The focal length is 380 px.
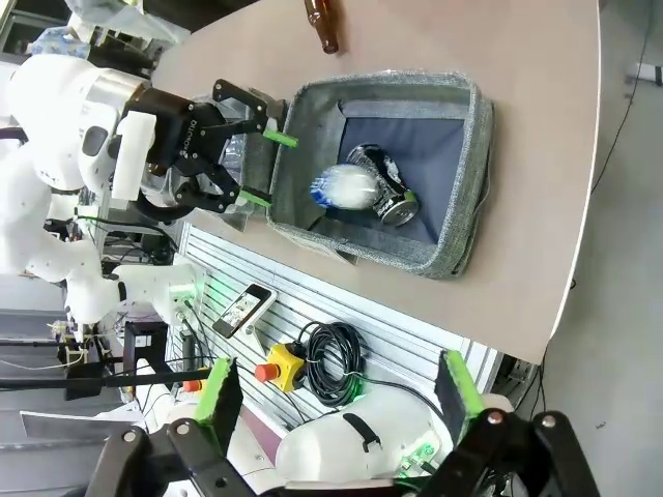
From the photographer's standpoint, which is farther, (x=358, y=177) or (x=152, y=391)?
(x=152, y=391)

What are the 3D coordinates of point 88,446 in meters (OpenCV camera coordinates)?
(-2.552, 2.013, 2.969)

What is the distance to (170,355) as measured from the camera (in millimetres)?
1204

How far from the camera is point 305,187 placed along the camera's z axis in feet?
1.904

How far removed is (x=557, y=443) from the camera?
79mm

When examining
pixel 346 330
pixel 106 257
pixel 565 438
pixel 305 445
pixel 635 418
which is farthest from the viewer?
pixel 106 257

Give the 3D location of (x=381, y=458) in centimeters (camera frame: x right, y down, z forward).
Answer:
(7.1, 28.5, 46.9)

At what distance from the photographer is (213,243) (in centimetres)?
105.4

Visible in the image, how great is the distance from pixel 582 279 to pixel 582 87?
91.3cm

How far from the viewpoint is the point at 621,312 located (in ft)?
3.021

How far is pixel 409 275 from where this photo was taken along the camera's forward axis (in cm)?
47.8

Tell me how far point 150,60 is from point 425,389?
4.662m

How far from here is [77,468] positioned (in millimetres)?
2643

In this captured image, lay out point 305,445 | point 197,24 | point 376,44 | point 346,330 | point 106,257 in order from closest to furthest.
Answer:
1. point 305,445
2. point 376,44
3. point 346,330
4. point 197,24
5. point 106,257

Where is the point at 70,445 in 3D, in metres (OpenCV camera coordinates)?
(-2.686, 1.965, 2.821)

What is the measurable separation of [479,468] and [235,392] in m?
0.090

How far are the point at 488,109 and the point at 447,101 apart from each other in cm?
7.6

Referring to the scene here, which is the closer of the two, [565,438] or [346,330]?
[565,438]

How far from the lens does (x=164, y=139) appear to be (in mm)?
324

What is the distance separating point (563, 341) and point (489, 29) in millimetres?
1030

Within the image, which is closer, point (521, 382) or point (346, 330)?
point (346, 330)

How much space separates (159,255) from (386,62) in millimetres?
2408

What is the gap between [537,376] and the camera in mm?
1093
